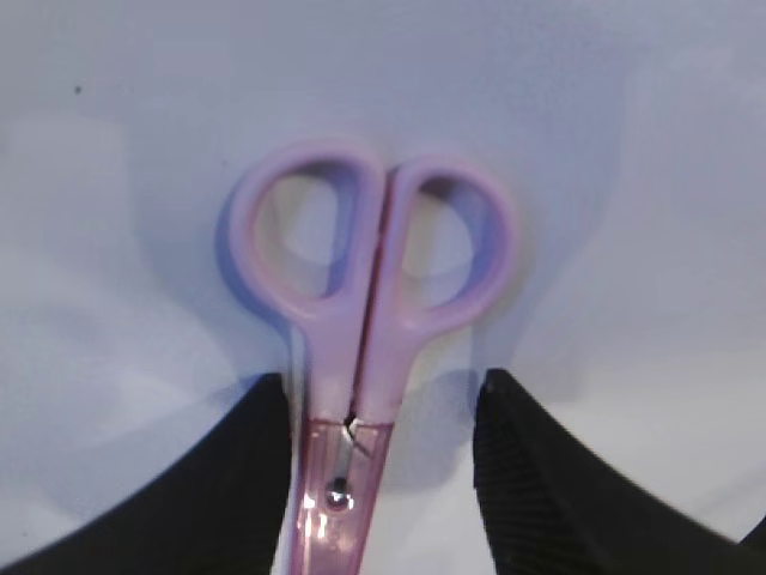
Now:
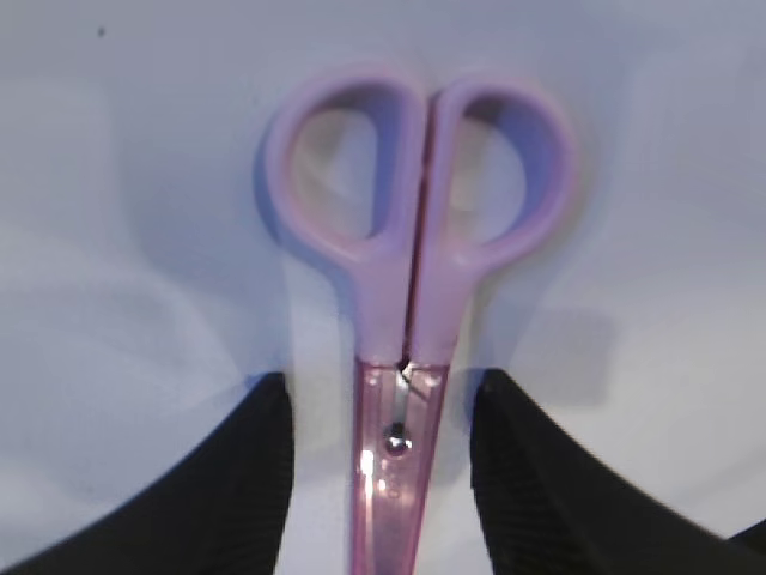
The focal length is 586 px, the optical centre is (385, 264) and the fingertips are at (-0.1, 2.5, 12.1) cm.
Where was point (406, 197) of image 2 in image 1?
[360, 263]
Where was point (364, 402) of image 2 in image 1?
[309, 456]
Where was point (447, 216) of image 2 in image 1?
[398, 282]
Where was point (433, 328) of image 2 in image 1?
[380, 387]
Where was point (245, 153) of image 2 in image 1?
[210, 216]
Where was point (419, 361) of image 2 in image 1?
[364, 418]
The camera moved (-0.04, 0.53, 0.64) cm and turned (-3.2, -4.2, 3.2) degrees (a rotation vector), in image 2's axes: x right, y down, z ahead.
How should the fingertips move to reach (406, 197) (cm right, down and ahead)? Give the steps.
Same point in image 1: (360, 263)
Lens distortion: small
Without the rotation = (360, 263) rotated by (3.2, 4.2, -3.2) degrees = (402, 230)
Shift in y = 230 − 197 = 33 px
Pixels from centre = 230 − 264 = -34 px
Depth = (focal length × move down − pixels from centre × move ahead) ÷ shift = (586 × 0.53 − (-34) × 0.64) ÷ 33 = (310.58 − (-21.76)) ÷ 33 = 332.34 ÷ 33 = 10.1 cm
Right of the camera = (x − centre x) × depth ÷ focal length = (406 − 385) × 10.1 ÷ 586 = 0.4 cm
Down from the camera = (y − centre y) × depth ÷ focal length = (197 − 264) × 10.1 ÷ 586 = -1.2 cm
From the fingertips = (right, down, depth) − fingertips = (0.4, -1.2, 10.1) − (-0.1, 2.5, 12.1) = (0.5, -3.7, -2.0) cm
If I closed now, would that point be between the fingertips? no
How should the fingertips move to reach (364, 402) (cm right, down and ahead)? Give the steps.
Same point in image 1: (309, 456)
Lens distortion: small, but the point shifts too little to triangulate reliably
Estimated depth ≈ 11.8 cm
Right of the camera = (x − centre x) × depth ÷ focal length = (364 − 385) × 11.8 ÷ 586 = -0.4 cm
Down from the camera = (y − centre y) × depth ÷ focal length = (402 − 264) × 11.8 ÷ 586 = 2.8 cm
From the fingertips = (right, down, depth) − fingertips = (-0.4, 2.8, 11.8) − (-0.1, 2.5, 12.1) = (-0.3, 0.3, -0.3) cm
If I closed now, would that point be between the fingertips? yes
